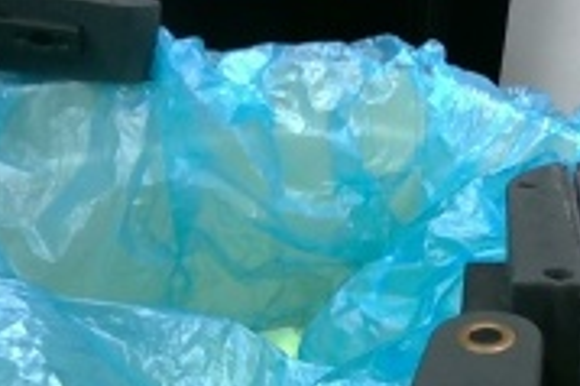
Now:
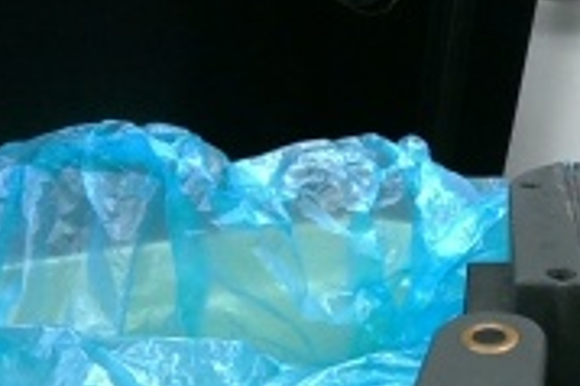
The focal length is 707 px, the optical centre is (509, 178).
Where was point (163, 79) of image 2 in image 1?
hidden
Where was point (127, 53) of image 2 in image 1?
out of view
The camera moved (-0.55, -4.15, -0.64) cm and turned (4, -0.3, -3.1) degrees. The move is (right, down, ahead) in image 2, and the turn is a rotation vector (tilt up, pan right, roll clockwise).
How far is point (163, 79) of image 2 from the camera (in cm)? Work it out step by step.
In image 1: hidden, so can't triangulate
Estimated depth ≈ 134.6 cm
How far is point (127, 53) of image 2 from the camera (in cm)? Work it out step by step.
In image 1: out of view, so can't triangulate
Estimated depth ≈ 128.1 cm
